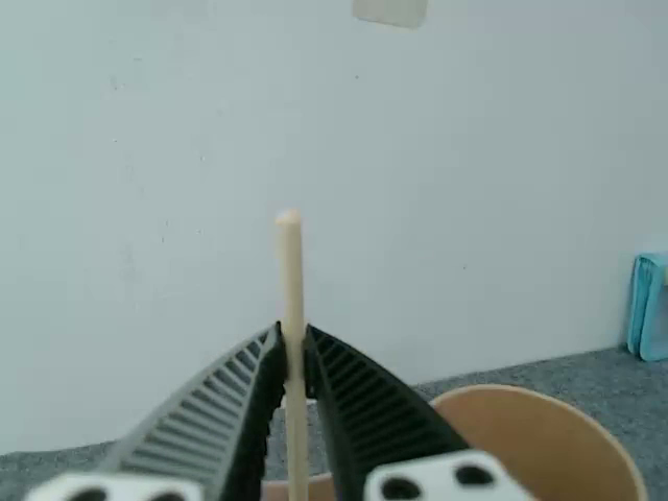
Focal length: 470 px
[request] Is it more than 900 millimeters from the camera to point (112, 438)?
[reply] No
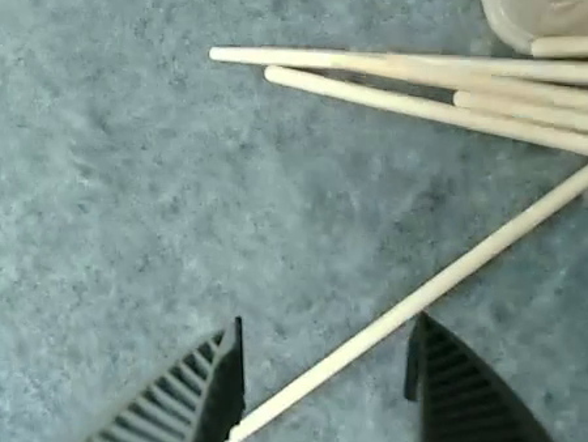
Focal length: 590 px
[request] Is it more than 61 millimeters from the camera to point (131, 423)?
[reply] Yes
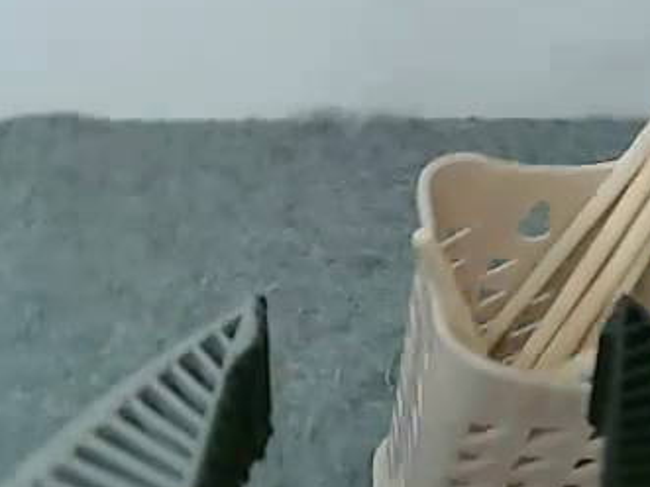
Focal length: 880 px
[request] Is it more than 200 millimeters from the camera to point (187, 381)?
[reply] No
